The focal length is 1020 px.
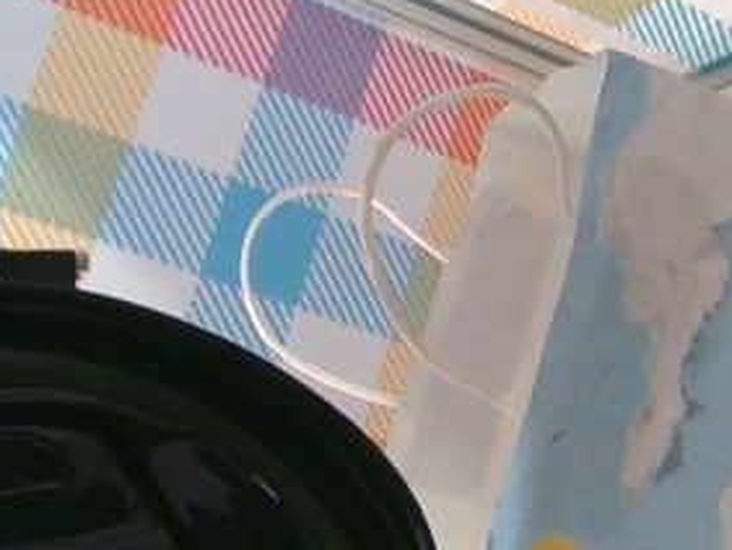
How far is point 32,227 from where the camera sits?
0.840 metres

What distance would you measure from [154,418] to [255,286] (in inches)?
30.79

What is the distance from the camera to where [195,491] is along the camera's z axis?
0.104m

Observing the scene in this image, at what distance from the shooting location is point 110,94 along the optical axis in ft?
2.829

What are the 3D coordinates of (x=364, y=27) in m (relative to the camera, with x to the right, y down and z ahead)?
(-0.001, -0.219, 0.924)

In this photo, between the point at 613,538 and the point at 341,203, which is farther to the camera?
the point at 341,203

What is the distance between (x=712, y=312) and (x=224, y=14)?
63.5cm

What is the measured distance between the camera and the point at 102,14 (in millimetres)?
866

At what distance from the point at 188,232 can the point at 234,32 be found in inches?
7.00

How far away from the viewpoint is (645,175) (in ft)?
1.141

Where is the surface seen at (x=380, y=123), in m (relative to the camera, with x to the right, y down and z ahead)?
(0.013, -0.134, 0.923)

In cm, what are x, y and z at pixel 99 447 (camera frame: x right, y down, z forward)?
(-2.7, 1.8, 10.3)

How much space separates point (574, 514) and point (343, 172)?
60.9 centimetres

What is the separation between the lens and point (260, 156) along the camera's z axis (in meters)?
0.891

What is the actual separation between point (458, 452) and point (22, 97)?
0.563m

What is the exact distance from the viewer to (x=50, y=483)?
0.103 meters

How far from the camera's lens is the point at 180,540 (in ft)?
0.339

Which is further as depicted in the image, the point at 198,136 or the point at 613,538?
the point at 198,136

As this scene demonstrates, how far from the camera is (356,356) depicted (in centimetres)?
89.7

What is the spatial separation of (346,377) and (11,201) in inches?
12.32
